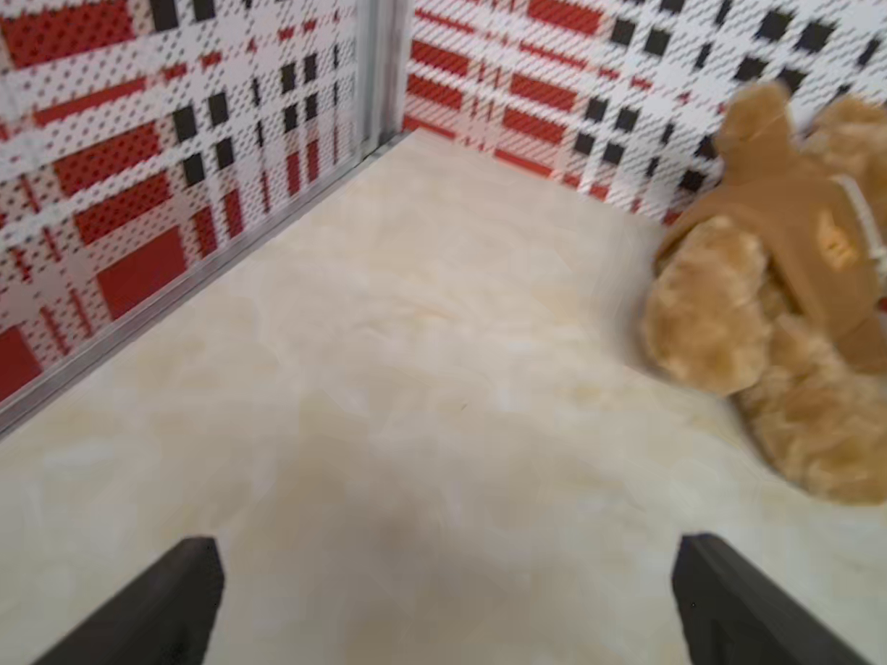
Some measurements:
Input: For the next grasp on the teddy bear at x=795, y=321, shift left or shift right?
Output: right
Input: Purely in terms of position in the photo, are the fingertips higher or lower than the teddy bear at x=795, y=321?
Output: lower
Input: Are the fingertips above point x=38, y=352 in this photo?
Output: no
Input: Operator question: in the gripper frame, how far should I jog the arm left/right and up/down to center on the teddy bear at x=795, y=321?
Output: 8.6 in to the right, 2.5 in down
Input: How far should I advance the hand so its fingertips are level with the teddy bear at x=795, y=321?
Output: roughly 7.5 in
